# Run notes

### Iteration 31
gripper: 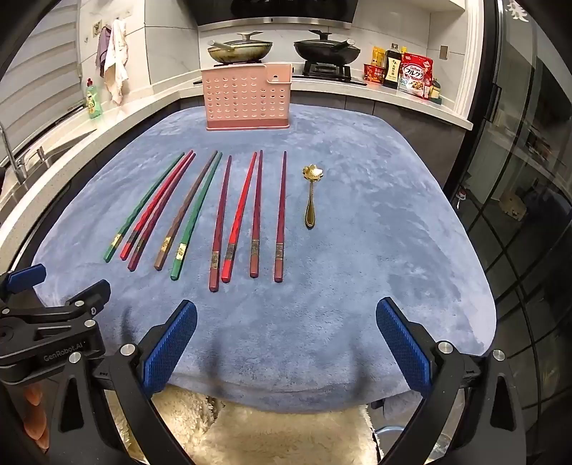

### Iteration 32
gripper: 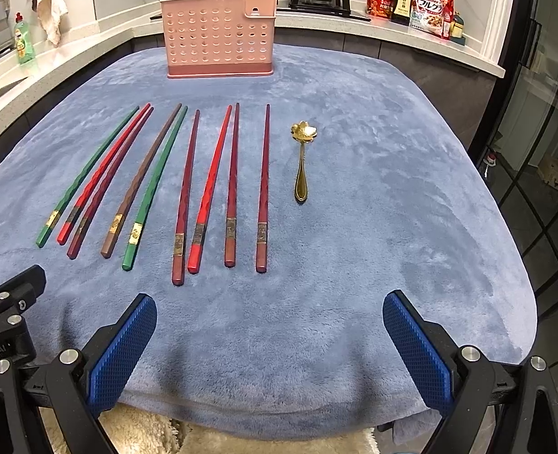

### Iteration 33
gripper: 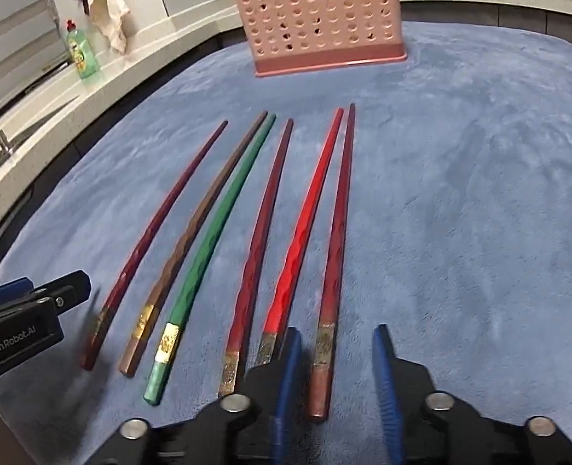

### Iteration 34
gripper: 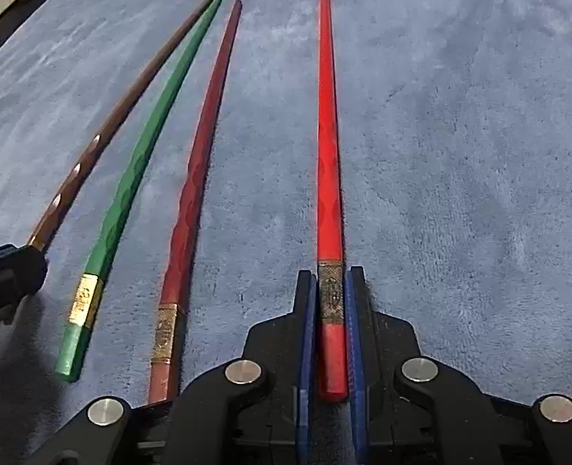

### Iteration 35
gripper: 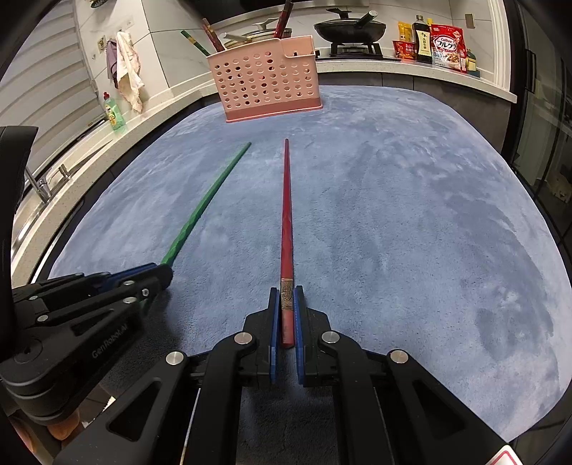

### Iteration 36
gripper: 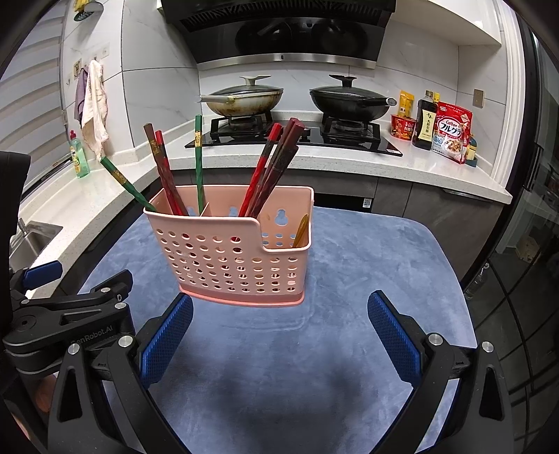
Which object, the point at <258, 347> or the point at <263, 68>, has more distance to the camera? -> point at <263, 68>
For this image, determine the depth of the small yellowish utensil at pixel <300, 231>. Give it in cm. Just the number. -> 26
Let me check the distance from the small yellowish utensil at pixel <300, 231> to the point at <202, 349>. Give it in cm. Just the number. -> 19
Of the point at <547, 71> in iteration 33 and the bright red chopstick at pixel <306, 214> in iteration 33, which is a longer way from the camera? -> point at <547, 71> in iteration 33
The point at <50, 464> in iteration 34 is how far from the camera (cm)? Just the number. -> 6
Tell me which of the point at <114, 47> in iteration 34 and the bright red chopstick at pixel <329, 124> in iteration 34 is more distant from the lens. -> point at <114, 47> in iteration 34
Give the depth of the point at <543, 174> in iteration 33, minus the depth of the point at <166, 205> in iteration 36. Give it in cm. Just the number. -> -8
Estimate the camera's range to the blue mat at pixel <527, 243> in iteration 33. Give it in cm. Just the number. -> 13
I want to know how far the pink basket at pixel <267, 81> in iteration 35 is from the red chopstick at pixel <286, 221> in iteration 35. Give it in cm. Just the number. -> 29
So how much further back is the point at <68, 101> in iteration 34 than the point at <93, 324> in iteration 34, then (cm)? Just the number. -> 10
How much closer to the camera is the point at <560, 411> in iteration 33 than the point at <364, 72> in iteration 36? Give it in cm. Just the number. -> 72
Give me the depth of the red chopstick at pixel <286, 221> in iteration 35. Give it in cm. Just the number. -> 16
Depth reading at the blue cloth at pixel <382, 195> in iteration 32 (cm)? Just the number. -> 25
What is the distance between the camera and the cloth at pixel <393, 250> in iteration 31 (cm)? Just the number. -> 22
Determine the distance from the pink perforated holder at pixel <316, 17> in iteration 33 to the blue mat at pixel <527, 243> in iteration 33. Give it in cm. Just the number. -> 32
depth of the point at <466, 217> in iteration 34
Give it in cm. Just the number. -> 13
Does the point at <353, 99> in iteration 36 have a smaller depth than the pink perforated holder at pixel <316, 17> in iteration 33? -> No
